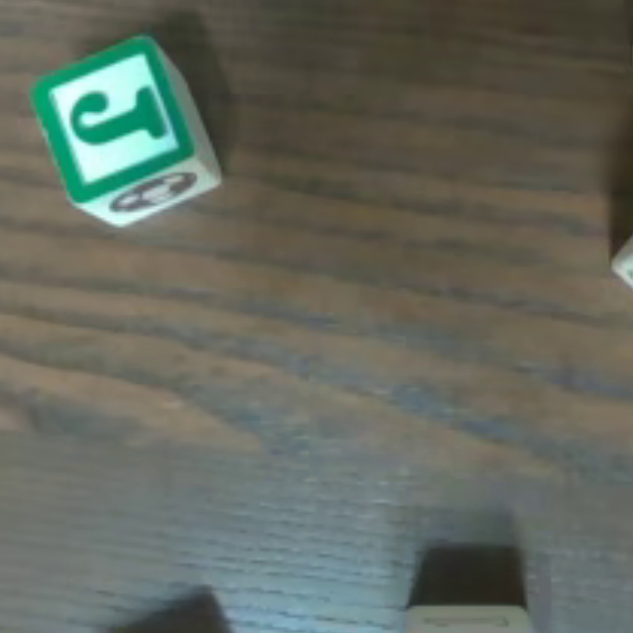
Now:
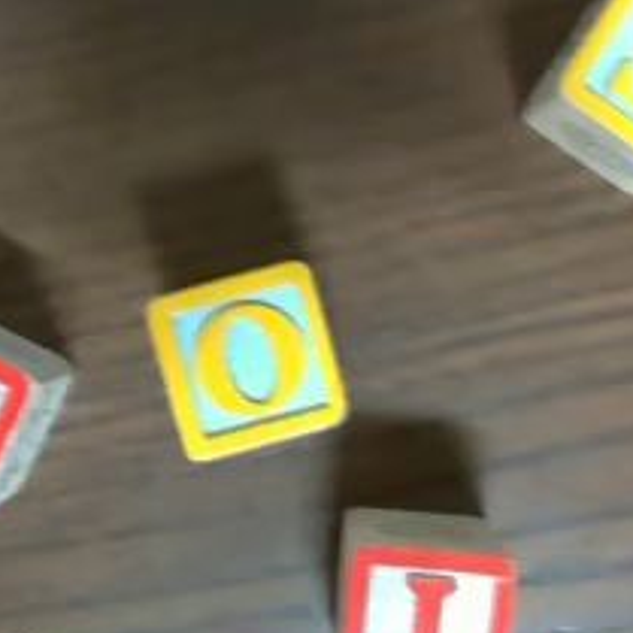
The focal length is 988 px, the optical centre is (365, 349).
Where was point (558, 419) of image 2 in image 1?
out of view
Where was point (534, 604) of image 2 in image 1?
out of view
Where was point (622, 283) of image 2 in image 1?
out of view
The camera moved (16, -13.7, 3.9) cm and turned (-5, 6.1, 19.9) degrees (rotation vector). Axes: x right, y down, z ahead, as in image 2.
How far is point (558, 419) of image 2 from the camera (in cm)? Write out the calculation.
Same point in image 1: out of view, so can't triangulate
Estimated depth ~ 20.7 cm
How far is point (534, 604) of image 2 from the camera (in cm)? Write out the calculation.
Same point in image 1: out of view, so can't triangulate
Estimated depth ~ 20.9 cm
